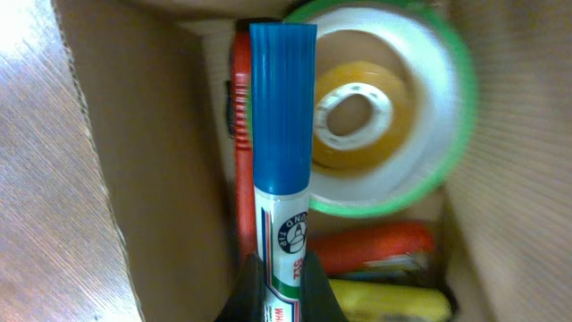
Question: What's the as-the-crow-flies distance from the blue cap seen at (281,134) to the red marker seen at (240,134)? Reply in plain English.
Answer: It's about 8.2 centimeters.

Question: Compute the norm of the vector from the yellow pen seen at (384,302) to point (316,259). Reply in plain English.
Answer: Looks like 10.5 centimeters.

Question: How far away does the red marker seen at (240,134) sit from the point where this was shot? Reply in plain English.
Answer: It's about 14.6 centimeters away.

